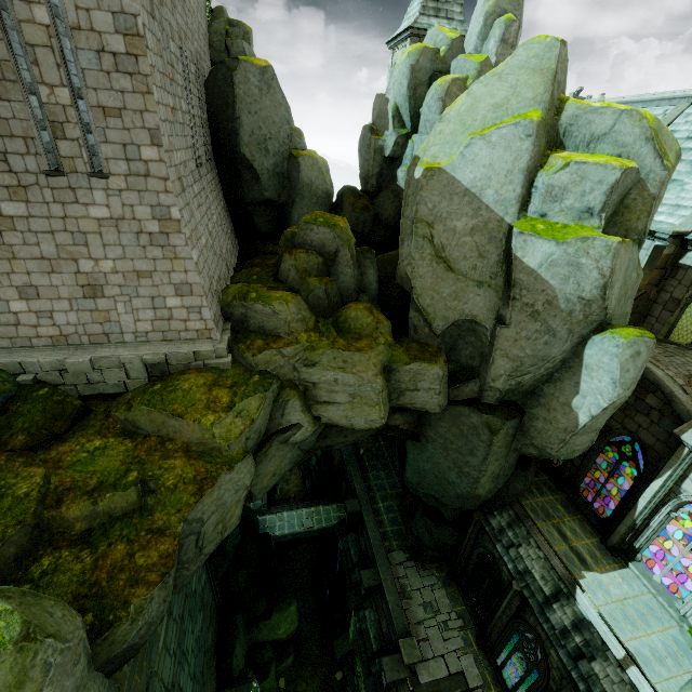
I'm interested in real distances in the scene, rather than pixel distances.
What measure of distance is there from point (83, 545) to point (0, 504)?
1879 millimetres

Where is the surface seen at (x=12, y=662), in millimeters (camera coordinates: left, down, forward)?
(4131, 3917, 4285)

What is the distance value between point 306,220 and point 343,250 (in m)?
2.00

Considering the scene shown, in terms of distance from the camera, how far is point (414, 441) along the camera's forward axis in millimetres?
15516

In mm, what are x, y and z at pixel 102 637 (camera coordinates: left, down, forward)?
(4033, 4820, 5723)

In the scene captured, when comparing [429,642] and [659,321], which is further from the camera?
[429,642]

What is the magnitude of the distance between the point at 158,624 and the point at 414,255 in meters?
11.9

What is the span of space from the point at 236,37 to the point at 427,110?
11872 mm

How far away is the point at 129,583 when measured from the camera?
6.34 metres

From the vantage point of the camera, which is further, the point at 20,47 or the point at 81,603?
the point at 20,47

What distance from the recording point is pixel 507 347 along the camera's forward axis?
11.6 m

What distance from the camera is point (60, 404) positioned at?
367 inches

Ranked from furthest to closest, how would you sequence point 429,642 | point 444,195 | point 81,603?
point 429,642 → point 444,195 → point 81,603

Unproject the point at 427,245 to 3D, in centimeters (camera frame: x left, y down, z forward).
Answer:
(-285, -349, 1206)

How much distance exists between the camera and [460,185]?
36.7 ft

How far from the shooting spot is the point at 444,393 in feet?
43.2

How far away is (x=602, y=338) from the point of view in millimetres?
10469

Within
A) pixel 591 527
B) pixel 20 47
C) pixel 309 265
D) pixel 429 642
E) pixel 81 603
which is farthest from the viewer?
pixel 429 642

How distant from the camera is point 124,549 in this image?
689 cm

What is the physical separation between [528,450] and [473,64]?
18031mm

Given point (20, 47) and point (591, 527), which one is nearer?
point (20, 47)

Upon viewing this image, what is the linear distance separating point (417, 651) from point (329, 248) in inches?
750

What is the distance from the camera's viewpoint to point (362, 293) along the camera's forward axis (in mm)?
15148
